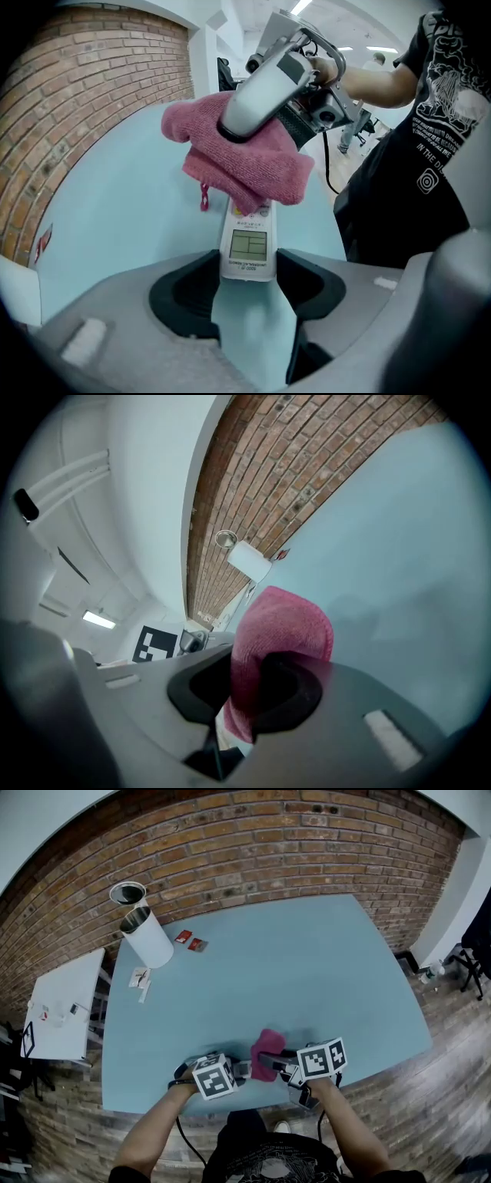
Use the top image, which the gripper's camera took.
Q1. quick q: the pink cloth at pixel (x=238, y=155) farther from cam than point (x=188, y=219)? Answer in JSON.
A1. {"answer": false}

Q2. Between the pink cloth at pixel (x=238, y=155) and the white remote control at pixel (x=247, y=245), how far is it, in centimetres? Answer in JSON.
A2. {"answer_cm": 6.2}

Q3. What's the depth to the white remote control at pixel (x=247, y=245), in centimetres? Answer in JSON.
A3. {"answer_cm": 7.3}

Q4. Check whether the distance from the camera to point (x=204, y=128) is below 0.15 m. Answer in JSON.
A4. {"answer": true}

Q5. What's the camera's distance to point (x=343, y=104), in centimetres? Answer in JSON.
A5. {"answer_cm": 9.8}

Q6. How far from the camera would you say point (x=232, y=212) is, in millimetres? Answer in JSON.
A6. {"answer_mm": 84}

